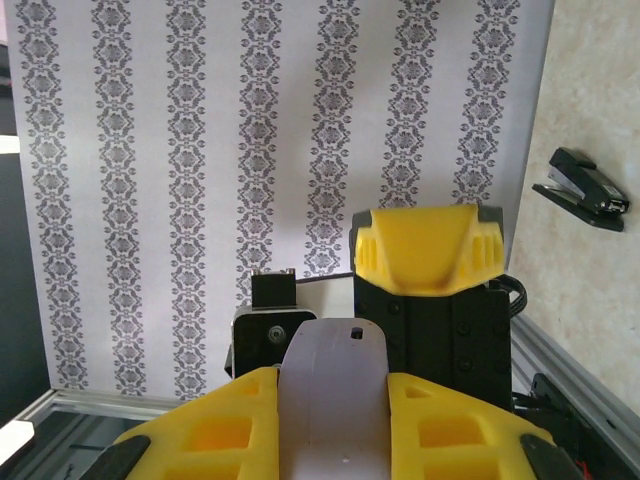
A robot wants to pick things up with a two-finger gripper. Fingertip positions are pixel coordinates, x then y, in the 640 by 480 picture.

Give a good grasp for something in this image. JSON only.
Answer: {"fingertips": [[577, 220], [606, 160]]}

